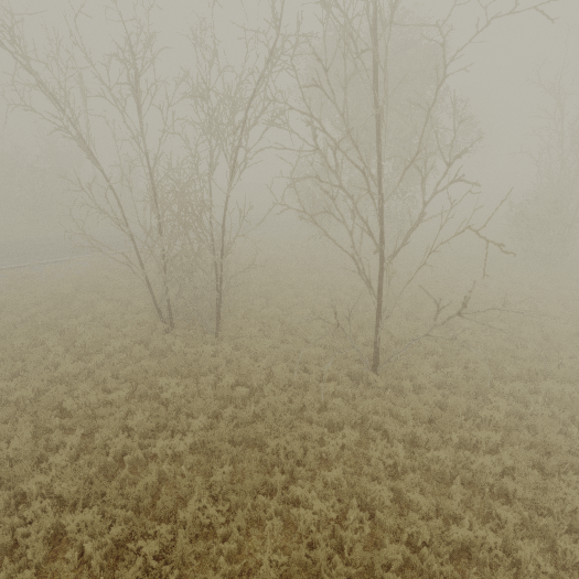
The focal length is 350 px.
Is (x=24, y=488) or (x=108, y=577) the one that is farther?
(x=24, y=488)

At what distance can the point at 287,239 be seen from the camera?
26.2m

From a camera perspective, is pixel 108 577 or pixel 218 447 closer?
pixel 108 577

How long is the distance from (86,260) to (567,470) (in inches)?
922

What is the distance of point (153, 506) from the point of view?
7466 mm

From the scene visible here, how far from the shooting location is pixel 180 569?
6436 mm

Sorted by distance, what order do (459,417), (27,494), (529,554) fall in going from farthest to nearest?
1. (459,417)
2. (27,494)
3. (529,554)

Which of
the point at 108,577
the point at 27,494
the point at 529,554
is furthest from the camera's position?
the point at 27,494

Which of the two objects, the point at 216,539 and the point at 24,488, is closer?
the point at 216,539

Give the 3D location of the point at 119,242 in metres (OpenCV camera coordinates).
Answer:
(-12.18, -3.42, 24.35)

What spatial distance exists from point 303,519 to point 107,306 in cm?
1181

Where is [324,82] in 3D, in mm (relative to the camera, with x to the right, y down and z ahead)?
(2215, -13262, 21906)

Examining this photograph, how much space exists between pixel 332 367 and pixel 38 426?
27.4ft

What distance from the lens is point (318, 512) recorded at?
715cm

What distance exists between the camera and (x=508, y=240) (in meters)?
26.3

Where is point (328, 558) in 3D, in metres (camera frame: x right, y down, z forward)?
(0.67, 4.86, 6.78)

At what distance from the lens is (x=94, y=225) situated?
97.7ft

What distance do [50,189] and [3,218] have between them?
20.1ft

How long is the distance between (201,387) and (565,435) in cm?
976

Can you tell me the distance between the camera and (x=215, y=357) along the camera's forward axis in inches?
463

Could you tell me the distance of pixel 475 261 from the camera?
836 inches

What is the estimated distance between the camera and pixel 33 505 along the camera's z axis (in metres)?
7.28
